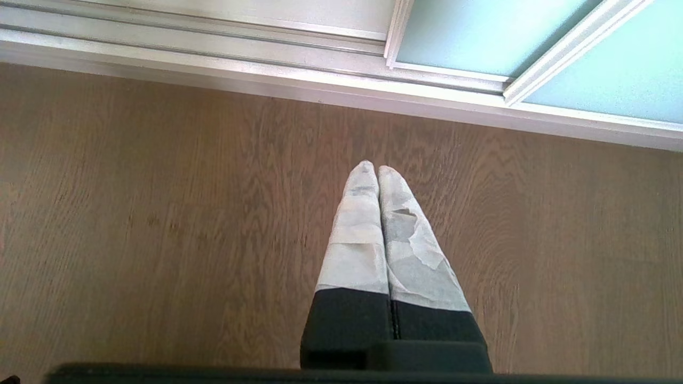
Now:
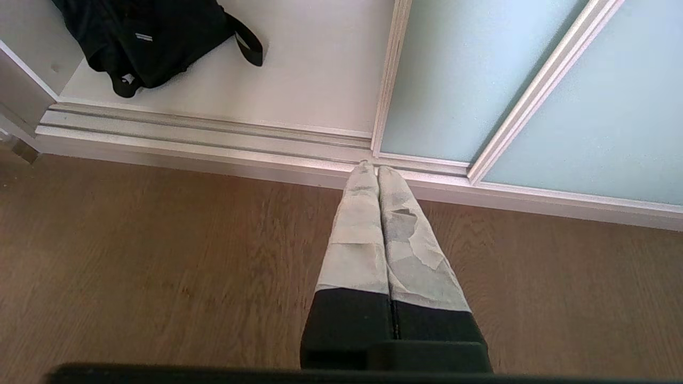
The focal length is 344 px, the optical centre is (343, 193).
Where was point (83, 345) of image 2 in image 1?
[73, 282]
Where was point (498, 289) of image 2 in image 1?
[520, 227]
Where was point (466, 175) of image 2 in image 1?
[502, 92]
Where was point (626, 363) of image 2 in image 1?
[644, 303]
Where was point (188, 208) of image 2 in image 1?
[165, 131]
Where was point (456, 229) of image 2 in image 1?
[481, 157]
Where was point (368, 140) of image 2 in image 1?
[381, 43]
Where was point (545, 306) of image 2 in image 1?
[569, 244]
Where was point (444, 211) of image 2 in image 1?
[468, 134]
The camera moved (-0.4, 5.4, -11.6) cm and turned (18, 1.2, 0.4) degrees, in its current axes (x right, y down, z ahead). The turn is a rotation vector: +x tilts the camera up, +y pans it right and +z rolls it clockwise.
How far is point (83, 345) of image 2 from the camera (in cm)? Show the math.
Same point in image 1: (73, 282)
Lens distortion: small
Corrected for the turn = (73, 282) rotated by (-18, -1.2, -0.4) degrees = (20, 418)
Disparity in y = 418 - 345 = 73 px
Pixels from centre = 418 - 193 = 225 px
Depth = (focal length * move down - pixels from centre * move ahead) / disparity = (344 * 5.4 - 225 * (-11.6)) / 73 = (1857.6 - (-2610)) / 73 = 4467.6 / 73 = 61.2 cm
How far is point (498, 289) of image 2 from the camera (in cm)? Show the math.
Same point in image 1: (520, 227)
Lens distortion: small
Corrected for the turn = (520, 227) rotated by (-18, -1.2, -0.4) degrees = (526, 341)
Disparity in y = 341 - 289 = 52 px
Pixels from centre = 341 - 193 = 148 px
Depth = (focal length * move down - pixels from centre * move ahead) / disparity = (344 * 5.4 - 148 * (-11.6)) / 52 = (1857.6 - (-1716.8)) / 52 = 3574.4 / 52 = 68.7 cm
